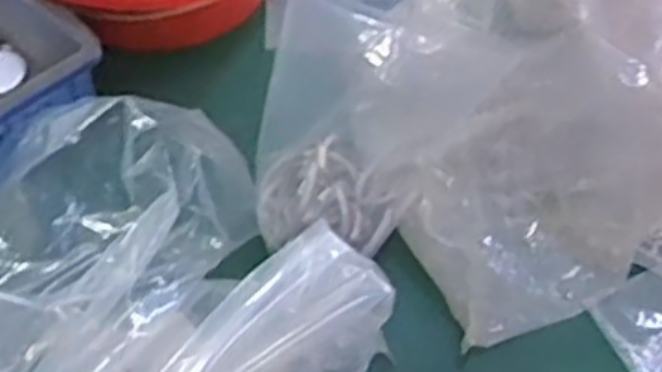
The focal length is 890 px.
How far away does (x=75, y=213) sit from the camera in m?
0.489

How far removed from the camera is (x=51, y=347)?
46.8 centimetres

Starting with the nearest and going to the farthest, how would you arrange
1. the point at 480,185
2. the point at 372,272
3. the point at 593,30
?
the point at 372,272 < the point at 593,30 < the point at 480,185

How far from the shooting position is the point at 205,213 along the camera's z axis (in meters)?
0.462

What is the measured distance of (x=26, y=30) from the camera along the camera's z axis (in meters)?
0.609

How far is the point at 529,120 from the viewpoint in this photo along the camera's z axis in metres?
0.550

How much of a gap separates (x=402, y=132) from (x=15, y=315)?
253 millimetres

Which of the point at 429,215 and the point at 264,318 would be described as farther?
the point at 429,215

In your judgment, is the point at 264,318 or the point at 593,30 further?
the point at 593,30

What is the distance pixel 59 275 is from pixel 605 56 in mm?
311

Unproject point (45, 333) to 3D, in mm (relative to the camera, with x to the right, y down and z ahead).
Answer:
(-151, 78, 472)

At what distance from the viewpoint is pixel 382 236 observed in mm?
518

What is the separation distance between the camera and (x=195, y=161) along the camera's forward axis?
18.17 inches

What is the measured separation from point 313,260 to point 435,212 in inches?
5.87

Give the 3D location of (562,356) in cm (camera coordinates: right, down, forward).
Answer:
(13.6, 9.9, 51.4)

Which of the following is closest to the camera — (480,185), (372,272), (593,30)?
(372,272)

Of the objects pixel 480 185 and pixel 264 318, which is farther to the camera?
pixel 480 185

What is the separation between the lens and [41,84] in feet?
1.815

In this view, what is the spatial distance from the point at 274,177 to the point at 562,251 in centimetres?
18.3

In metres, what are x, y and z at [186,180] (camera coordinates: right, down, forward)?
(-0.074, -0.003, 0.461)

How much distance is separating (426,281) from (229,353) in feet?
0.544

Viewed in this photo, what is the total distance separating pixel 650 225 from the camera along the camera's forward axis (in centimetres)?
56.1

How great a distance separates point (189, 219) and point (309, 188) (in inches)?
3.09
